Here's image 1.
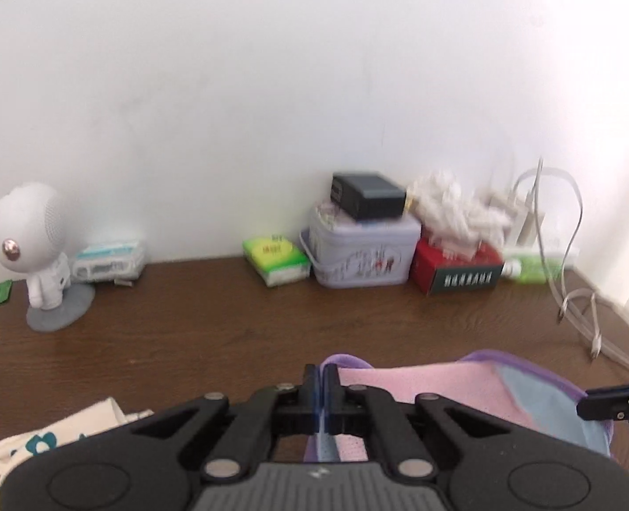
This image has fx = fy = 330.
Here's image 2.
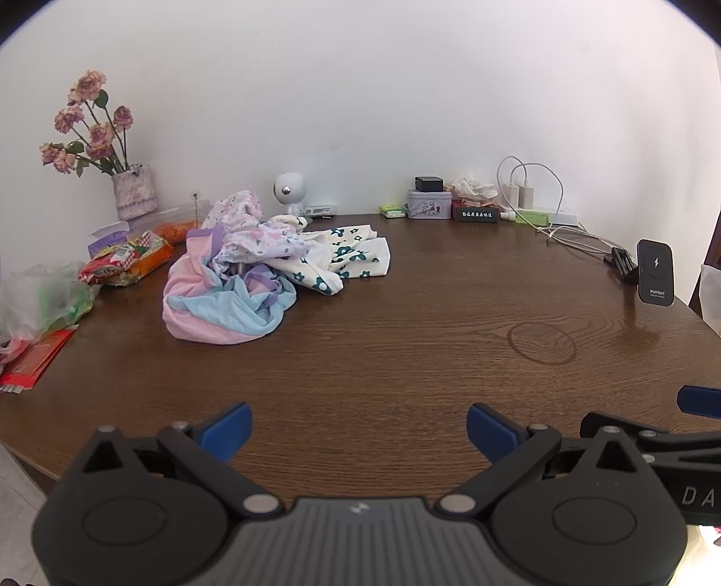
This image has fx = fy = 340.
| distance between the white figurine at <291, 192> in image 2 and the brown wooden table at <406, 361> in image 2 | 577 millimetres |
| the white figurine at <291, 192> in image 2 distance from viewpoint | 720 millimetres |
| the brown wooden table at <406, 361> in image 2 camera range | 302 millimetres |
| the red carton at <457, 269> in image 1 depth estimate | 314 millimetres |
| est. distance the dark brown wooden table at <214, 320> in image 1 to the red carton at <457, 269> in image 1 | 240 millimetres |
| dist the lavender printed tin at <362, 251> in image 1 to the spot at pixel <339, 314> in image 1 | 63 millimetres |
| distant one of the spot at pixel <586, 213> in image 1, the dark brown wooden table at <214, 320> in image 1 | the spot at pixel <586, 213> in image 1 |
